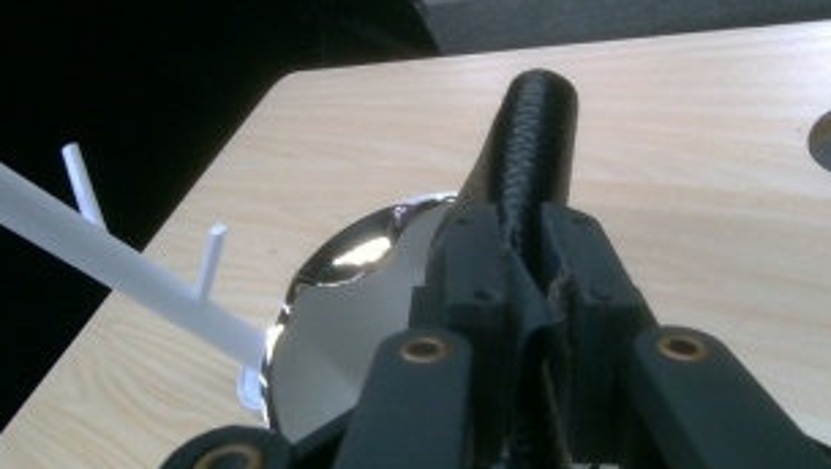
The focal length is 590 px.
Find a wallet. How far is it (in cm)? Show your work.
Position in the image: (527, 159)
Endpoints: (488, 144), (568, 180)
Size in the image = √((568 − 488)² + (180 − 144)²) = 88 px
Actual size ≈ 2.4 cm
Depth = focal length × actual size ÷ size in the image = 590 × 2.4 ÷ 88 = 16.1 cm
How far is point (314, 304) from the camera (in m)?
0.212
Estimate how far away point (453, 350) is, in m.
0.070
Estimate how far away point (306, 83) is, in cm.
60.8
